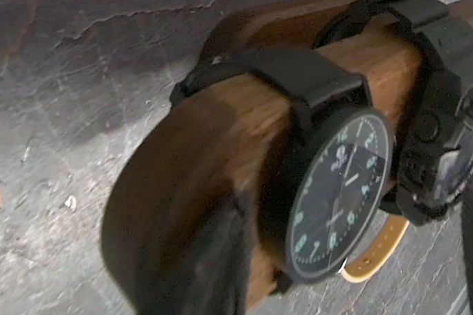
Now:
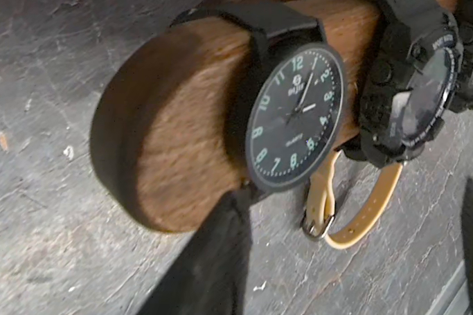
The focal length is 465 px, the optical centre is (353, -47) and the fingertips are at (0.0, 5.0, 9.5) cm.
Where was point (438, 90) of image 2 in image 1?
out of view
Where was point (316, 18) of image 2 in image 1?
[361, 74]
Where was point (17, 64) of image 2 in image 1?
[13, 109]
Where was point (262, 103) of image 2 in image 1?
[305, 187]
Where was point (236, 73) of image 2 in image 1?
[274, 151]
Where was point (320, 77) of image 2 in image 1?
[364, 143]
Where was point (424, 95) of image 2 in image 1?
[470, 149]
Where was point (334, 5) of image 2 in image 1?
[373, 51]
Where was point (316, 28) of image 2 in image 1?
[361, 87]
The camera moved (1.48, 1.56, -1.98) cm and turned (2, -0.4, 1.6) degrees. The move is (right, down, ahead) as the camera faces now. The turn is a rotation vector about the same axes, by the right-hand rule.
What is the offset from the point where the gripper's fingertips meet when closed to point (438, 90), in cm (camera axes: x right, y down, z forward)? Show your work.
Match in image 1: out of view, so can't triangulate
Depth by eye ≈ 17.3 cm
Right of the camera ≈ 3.1 cm
Down from the camera ≈ 4.8 cm
From the fingertips = (right, down, depth) - fingertips = (3.1, 4.8, 17.3) - (0.0, 5.0, 9.5) = (3.1, -0.2, 7.8) cm
Would the fingertips close on that exact spot? no
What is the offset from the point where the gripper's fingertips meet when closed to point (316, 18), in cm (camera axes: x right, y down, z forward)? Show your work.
Match in image 1: (361, 74)
Lens distortion: small
With the camera's turn undone = (361, 74) rotated by (-2, 0.4, -1.6) degrees = (368, 91)
Shift in y = 91 - 18 = 73 px
Pixels from centre = 91 - (-47) = 138 px
Depth = (focal length × move down - pixels from centre × move ahead) / shift = (465 × 1.56 - 138 × (-1.98)) / 73 = (725.4 - (-273.24)) / 73 = 998.64 / 73 = 13.7 cm
Right of the camera = (x - centre x) × depth / focal length = (316 - 353) × 13.7 / 465 = -1.1 cm
Down from the camera = (y - centre y) × depth / focal length = (18 - (-47)) × 13.7 / 465 = 1.9 cm
From the fingertips = (right, down, depth) - fingertips = (-1.1, 1.9, 13.7) - (0.0, 5.0, 9.5) = (-1.1, -3.1, 4.2) cm
Would the fingertips close on that exact spot? no
